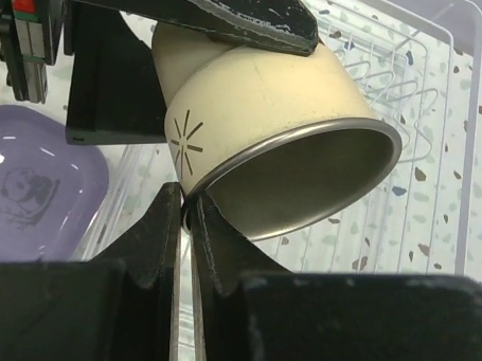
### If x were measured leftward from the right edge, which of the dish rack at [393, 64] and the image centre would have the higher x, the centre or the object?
the centre

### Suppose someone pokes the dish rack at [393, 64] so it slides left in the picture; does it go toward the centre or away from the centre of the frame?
toward the centre

